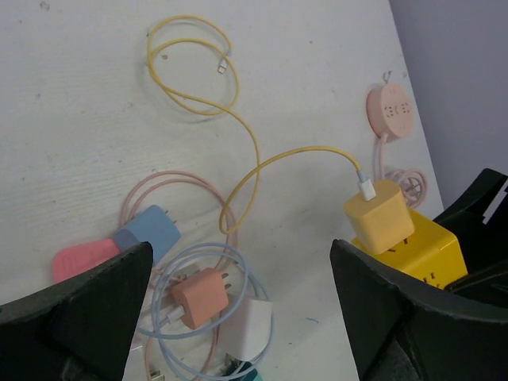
Printing this photo line by line beginning at the top, would the white adapter located at 244,333 start printing earlier than the blue socket block located at 152,226?
(A) yes
(B) no
B
If the arm must approach the blue socket block located at 152,226 from the side without crossing over the white adapter located at 244,333 in the image, should it come from the right or left?
(A) left
(B) right
A
Suppose the image is rotated 180 degrees. Which of the blue socket block located at 152,226 or the white adapter located at 244,333 would end up nearer the top edge?
(A) the white adapter
(B) the blue socket block
A
